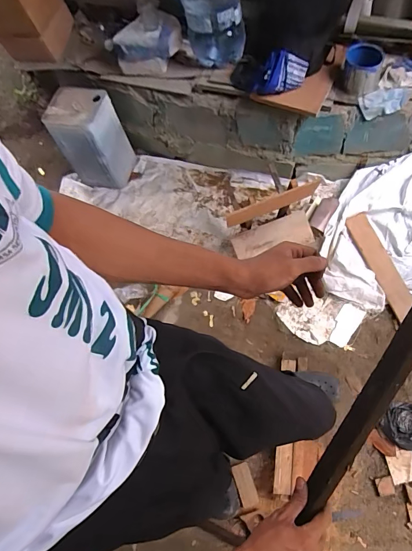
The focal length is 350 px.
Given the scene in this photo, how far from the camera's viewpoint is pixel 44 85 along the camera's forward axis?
2.367 m

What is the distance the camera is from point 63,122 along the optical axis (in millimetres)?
1834

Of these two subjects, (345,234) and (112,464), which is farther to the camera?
(345,234)

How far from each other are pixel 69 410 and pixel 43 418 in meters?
0.030

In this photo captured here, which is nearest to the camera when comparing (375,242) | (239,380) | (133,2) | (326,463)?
(326,463)

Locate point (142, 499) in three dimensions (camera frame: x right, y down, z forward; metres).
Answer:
(-0.075, 0.282, 0.414)

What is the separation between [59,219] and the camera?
42.1 cm

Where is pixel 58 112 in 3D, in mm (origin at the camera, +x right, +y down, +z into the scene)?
(-580, -642, 1833)

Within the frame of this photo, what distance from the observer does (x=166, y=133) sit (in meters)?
1.976

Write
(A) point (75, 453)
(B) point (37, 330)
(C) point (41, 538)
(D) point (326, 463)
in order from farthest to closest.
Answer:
(D) point (326, 463) → (C) point (41, 538) → (A) point (75, 453) → (B) point (37, 330)

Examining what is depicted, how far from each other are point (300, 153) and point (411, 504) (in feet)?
5.163

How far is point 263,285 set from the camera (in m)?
0.456

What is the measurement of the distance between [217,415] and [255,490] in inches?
34.99

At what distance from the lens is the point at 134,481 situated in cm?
39.3

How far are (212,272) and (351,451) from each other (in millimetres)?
284

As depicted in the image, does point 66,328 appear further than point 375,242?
No

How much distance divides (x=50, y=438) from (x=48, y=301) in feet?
0.339

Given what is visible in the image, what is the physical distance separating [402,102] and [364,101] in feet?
0.529

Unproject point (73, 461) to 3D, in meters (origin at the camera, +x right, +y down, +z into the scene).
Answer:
(-0.108, 0.163, 0.302)

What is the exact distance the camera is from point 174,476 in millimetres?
453

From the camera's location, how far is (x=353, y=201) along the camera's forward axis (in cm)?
161.4

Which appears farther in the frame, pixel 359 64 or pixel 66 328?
pixel 359 64

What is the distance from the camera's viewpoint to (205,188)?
195.4cm
